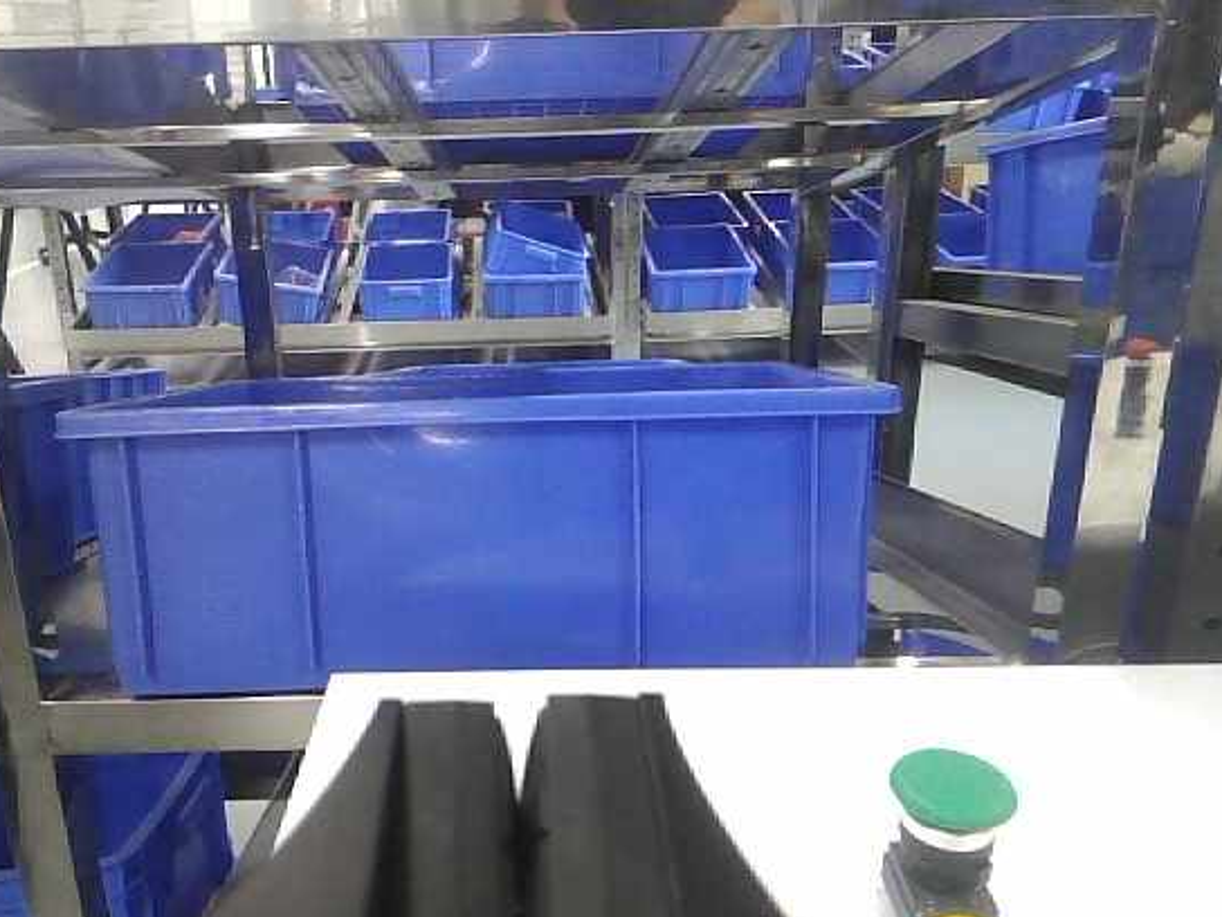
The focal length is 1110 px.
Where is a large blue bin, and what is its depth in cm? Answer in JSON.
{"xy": [479, 529], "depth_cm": 61.8}
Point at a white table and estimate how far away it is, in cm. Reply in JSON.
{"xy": [1083, 745], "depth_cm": 48.4}
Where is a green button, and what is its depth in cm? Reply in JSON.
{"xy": [946, 868], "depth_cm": 35.2}
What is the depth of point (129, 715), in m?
0.661
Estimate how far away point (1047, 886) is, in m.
0.398
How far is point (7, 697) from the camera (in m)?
0.663
